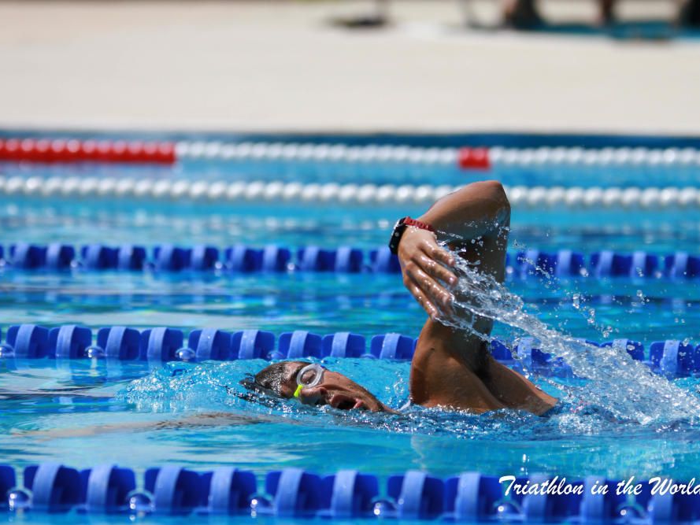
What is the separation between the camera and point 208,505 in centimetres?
625

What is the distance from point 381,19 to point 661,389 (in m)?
24.0

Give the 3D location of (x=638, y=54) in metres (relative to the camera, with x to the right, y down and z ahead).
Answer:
(2.92, -2.10, 24.53)

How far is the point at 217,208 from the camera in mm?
15285

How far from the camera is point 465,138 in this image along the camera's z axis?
17536 millimetres

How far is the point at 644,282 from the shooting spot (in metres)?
11.4

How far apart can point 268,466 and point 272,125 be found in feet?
37.9

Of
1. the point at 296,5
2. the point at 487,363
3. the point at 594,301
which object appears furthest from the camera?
the point at 296,5

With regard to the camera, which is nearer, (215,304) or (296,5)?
(215,304)

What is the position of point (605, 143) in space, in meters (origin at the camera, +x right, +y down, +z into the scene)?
(1.82, -0.85, 17.31)

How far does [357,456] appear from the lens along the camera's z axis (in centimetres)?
707

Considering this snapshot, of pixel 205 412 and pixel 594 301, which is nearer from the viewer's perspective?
pixel 205 412

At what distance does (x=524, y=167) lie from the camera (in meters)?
16.6

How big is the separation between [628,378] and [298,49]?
63.7ft

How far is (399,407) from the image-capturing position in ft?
25.7

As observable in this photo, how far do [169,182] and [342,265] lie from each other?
4.90 meters

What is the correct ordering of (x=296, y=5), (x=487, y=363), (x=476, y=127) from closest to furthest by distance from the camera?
1. (x=487, y=363)
2. (x=476, y=127)
3. (x=296, y=5)

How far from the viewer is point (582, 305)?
10.6 meters

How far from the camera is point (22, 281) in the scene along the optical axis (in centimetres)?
1166

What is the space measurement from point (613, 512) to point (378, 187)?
10.3 m

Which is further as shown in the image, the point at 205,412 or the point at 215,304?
the point at 215,304

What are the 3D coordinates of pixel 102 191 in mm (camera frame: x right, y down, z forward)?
(-1542, -442, 15109)

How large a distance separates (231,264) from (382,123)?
22.1 feet
